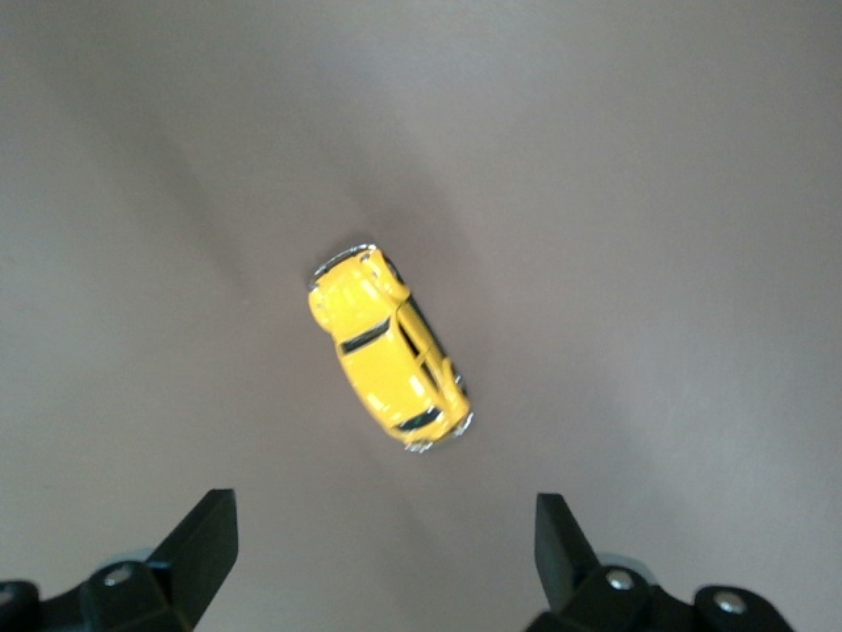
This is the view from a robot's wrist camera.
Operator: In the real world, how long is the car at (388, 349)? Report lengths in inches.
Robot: around 4.3 inches
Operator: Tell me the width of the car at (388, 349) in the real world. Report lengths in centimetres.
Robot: around 4.9 centimetres
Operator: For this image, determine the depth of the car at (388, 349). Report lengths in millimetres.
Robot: around 239 millimetres
